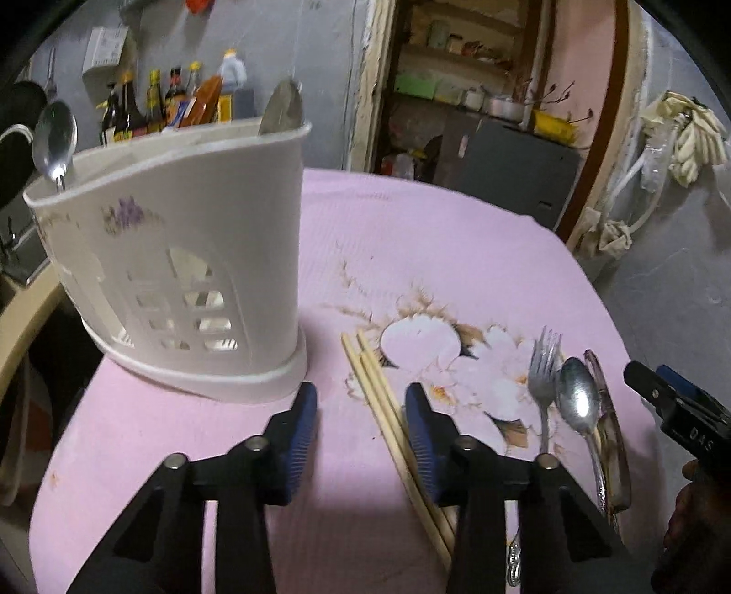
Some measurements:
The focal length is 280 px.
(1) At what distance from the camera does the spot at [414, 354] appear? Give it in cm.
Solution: ~17.4 cm.
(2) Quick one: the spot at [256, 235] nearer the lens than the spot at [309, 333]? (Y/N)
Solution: Y.
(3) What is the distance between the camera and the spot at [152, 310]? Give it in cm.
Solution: ~8.9 cm.
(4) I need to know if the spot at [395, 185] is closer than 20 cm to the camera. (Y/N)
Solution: N.
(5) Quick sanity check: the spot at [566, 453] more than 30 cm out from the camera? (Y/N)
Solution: N.
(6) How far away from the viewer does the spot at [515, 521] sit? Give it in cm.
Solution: ~10.3 cm.
